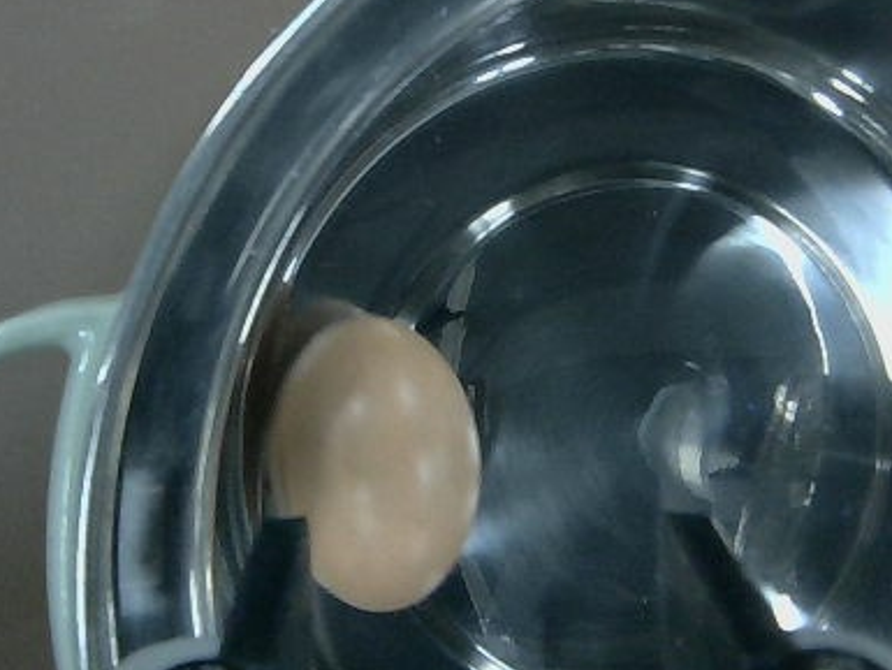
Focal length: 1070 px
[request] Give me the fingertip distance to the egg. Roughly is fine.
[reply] 6 centimetres
